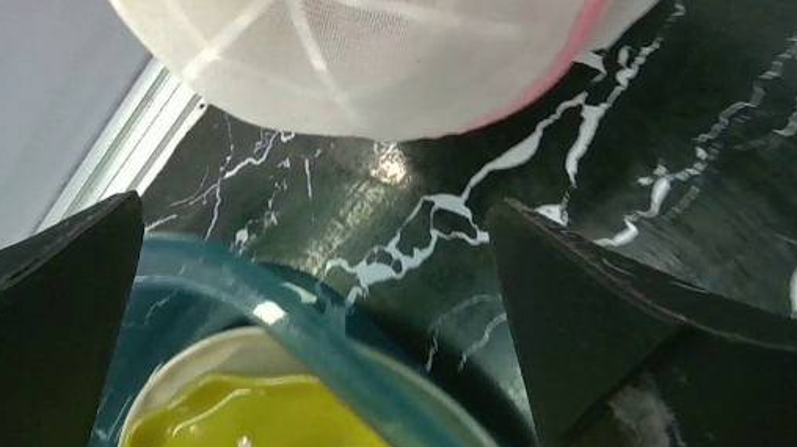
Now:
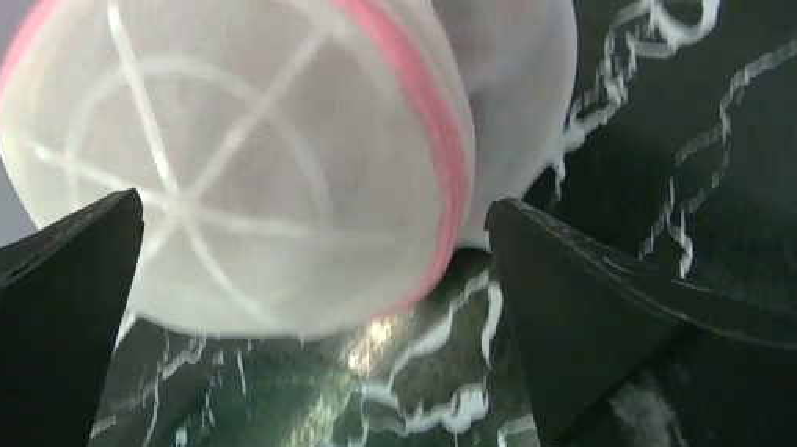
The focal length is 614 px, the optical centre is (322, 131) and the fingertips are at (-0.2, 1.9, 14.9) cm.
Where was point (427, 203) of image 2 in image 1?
out of view
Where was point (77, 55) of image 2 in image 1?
out of view
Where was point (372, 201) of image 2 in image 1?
out of view
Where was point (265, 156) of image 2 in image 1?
out of view
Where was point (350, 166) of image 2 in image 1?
out of view
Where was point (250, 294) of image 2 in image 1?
[343, 81]
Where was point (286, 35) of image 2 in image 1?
out of view
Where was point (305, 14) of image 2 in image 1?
out of view
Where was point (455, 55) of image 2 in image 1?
out of view
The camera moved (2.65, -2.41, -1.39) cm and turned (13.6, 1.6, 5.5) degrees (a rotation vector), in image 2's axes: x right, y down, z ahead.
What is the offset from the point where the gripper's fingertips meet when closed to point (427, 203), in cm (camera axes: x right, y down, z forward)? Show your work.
Same point in image 1: out of view, so can't triangulate
Estimated depth ≈ 17.2 cm
Right of the camera = (x − centre x) × depth / focal length = (427 − 322) × 17.2 / 614 = 2.9 cm
Down from the camera = (y − centre y) × depth / focal length = (203 − 131) × 17.2 / 614 = 2.0 cm
Offset = (right, down, depth) − fingertips = (2.9, 2.0, 17.2) − (-0.2, 1.9, 14.9) = (3.1, 0.1, 2.3) cm
Between the fingers? maybe
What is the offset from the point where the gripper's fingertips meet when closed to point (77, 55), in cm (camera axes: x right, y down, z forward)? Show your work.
Same point in image 1: out of view, so can't triangulate
Estimated depth ≈ 18.9 cm
Right of the camera = (x − centre x) × depth / focal length = (77 − 322) × 18.9 / 614 = -7.5 cm
Down from the camera = (y − centre y) × depth / focal length = (55 − 131) × 18.9 / 614 = -2.3 cm
Offset = (right, down, depth) − fingertips = (-7.5, -2.3, 18.9) − (-0.2, 1.9, 14.9) = (-7.3, -4.2, 4.0) cm
Between the fingers? no
